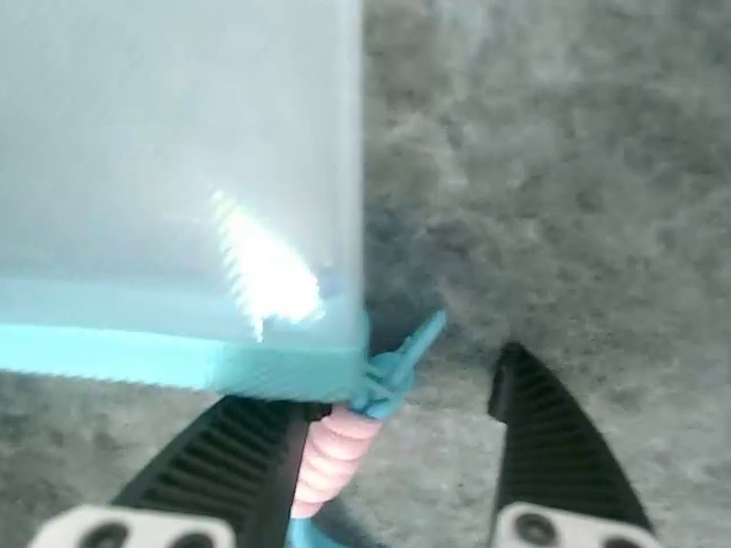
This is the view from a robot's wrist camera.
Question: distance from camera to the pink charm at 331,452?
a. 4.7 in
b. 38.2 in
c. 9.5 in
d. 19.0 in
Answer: a. 4.7 in

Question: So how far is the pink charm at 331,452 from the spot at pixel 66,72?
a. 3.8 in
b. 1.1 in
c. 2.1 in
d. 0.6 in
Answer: a. 3.8 in

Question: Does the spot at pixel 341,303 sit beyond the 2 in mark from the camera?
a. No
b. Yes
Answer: b. Yes

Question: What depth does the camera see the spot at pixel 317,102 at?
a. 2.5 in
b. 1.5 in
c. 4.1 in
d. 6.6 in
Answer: c. 4.1 in

